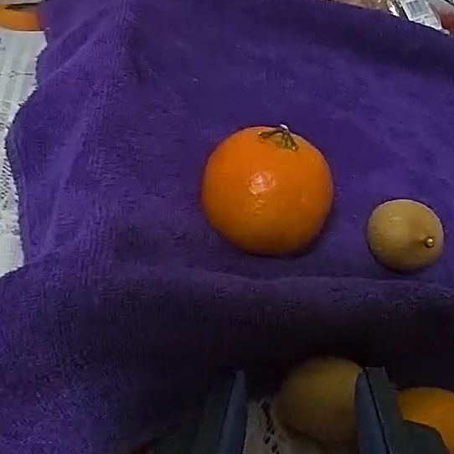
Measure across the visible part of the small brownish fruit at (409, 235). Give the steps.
Real size ≈ 2.8 cm
Edge pixels: (366, 235), (443, 235)
Size in the image = 443 - 366 = 77 px
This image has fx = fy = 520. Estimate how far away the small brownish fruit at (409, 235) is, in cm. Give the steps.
Distance from the camera = focal length * real size / size in the image = 520 * 2.8 / 77 = 18.9 cm
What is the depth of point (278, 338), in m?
0.128
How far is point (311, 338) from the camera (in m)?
0.132
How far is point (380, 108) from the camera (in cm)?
27.4
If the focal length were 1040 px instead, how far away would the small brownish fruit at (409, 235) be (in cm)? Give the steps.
Distance from the camera = focal length * real size / size in the image = 1040 * 2.8 / 77 = 37.8 cm
